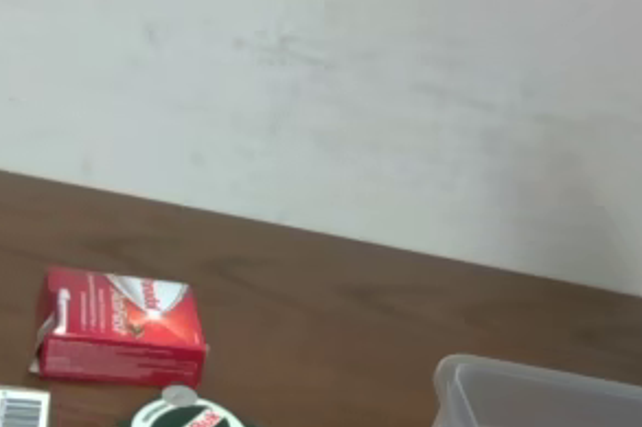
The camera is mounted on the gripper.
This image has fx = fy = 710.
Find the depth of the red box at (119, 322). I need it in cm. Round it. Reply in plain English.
The estimated depth of the red box at (119, 322) from the camera is 39cm.
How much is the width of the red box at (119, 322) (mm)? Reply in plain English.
From the image, the width of the red box at (119, 322) is estimated at 88mm.
